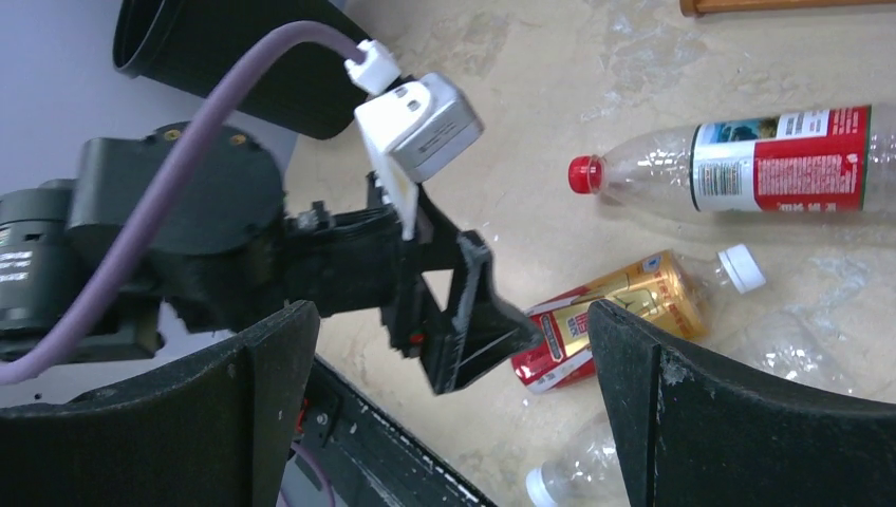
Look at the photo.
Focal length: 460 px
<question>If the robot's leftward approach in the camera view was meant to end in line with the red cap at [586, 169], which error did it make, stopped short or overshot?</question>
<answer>Overshot</answer>
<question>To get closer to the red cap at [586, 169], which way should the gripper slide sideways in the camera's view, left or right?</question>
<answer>Right</answer>
